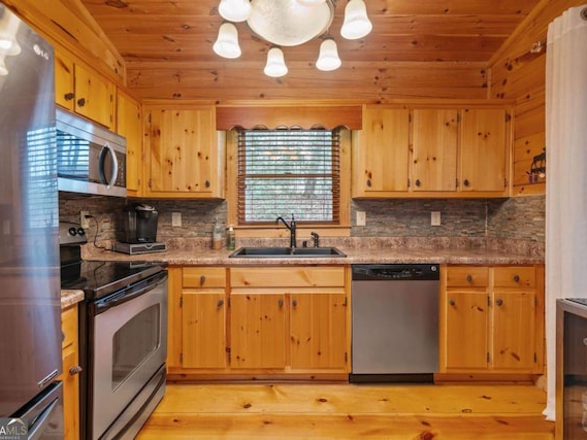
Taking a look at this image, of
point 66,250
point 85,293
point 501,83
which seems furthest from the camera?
point 501,83

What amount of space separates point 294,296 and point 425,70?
7.33ft

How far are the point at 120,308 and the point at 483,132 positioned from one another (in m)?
2.72

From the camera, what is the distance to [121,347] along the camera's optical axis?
151 cm

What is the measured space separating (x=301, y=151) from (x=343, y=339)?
5.27ft

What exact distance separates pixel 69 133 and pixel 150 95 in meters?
1.32

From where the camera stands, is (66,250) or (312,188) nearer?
(66,250)

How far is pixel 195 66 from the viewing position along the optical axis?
106 inches

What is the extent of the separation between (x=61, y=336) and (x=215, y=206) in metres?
1.77

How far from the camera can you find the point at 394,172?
2442 millimetres

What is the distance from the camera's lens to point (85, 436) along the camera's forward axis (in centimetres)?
129

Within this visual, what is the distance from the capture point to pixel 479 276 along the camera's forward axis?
2128 millimetres

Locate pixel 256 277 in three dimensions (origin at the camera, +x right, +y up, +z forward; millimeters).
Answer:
(-256, -397, 2132)

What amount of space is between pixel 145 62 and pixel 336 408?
3.08 meters

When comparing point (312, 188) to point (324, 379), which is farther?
point (312, 188)

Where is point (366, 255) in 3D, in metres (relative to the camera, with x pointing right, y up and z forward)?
(0.53, -0.26, 2.26)

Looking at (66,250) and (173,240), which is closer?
(66,250)

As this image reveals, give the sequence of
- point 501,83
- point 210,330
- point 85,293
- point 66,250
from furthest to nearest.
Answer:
point 501,83 → point 210,330 → point 66,250 → point 85,293

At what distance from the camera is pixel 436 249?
8.50ft

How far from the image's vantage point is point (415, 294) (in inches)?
82.9

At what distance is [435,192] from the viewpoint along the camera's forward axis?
2.44 m

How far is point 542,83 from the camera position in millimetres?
2173

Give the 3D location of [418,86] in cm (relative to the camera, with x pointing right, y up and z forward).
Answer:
(109, 117, 272)
